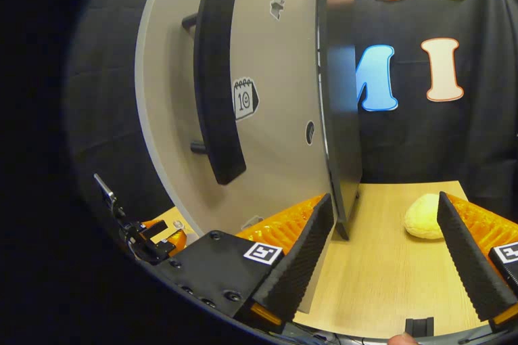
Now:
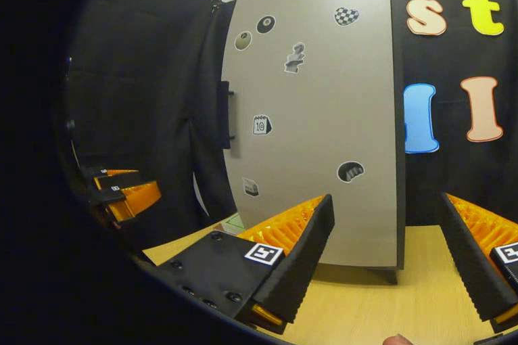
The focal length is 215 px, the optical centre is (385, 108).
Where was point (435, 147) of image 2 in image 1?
[393, 105]
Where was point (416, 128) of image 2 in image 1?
[375, 87]
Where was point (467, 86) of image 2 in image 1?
[427, 47]
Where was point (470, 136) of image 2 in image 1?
[429, 95]
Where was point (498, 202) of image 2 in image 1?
[460, 164]
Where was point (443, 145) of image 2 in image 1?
[402, 103]
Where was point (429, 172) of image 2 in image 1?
[387, 130]
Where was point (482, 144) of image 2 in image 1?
[442, 104]
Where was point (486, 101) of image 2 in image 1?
[446, 62]
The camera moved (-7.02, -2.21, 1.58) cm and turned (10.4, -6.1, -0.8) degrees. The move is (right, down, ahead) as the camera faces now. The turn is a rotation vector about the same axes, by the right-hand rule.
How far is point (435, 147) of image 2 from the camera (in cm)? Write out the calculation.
In image 1: (393, 105)
Lens distortion: too large to triangulate
Depth by eye ≈ 82.4 cm
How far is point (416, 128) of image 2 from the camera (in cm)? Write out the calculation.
In image 1: (375, 87)
Lens distortion: small
With the camera's turn undone = (375, 87) rotated by (-10.4, 6.1, 0.8) degrees = (398, 126)
Disparity in x = 398 − 416 = -18 px
Pixels from centre = 398 − 385 = 13 px
Depth = (focal length × move right − pixels from centre × move ahead) ÷ disparity = (215 × (-7.02) − 13 × 1.58) ÷ (-18) = (-1509.3 − 20.54) ÷ (-18) = -1529.84 ÷ (-18) = 85.0 cm
